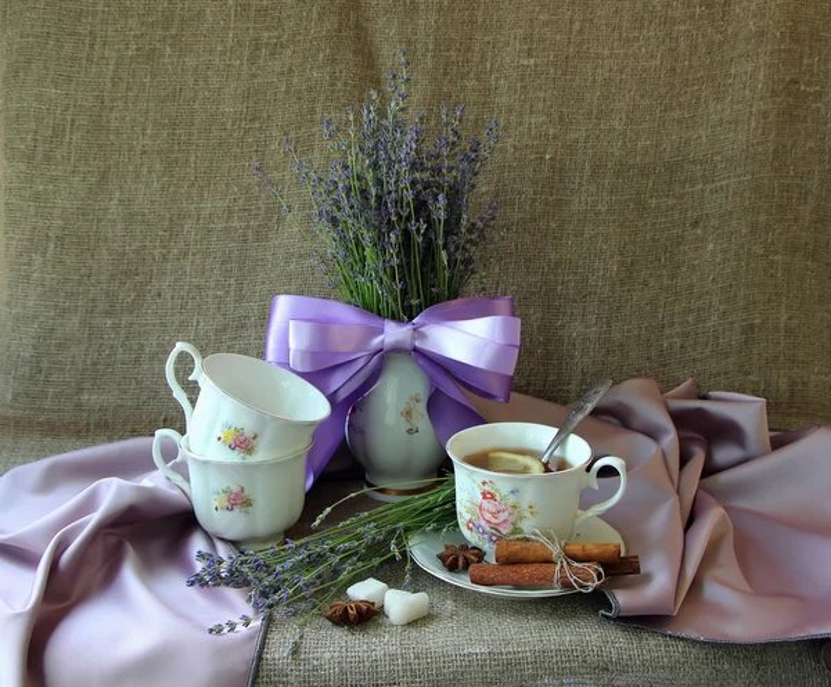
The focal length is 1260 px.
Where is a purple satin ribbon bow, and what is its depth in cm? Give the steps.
Pixel: (370, 337)
Endpoints: (265, 356), (517, 356)
Apparent size = 517 - 265 = 252 px
True size ≈ 17.3 cm
Depth = focal length · true size / apparent size = 1260 · 17.3 / 252 = 86.5 cm
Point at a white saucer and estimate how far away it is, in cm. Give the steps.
Pixel: (453, 536)
Endpoints: (417, 564), (622, 550)
Apparent size = √((622 - 417)² + (564 - 550)²) = 205 px
True size ≈ 13.0 cm
Depth = focal length · true size / apparent size = 1260 · 13.0 / 205 = 79.9 cm
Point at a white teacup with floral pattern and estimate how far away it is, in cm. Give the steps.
Pixel: (524, 491)
Endpoints: (456, 485), (625, 485)
Apparent size = 625 - 456 = 169 px
True size ≈ 10.3 cm
Depth = focal length · true size / apparent size = 1260 · 10.3 / 169 = 76.8 cm
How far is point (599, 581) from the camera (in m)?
0.74
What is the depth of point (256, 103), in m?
1.04
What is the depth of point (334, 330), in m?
0.85
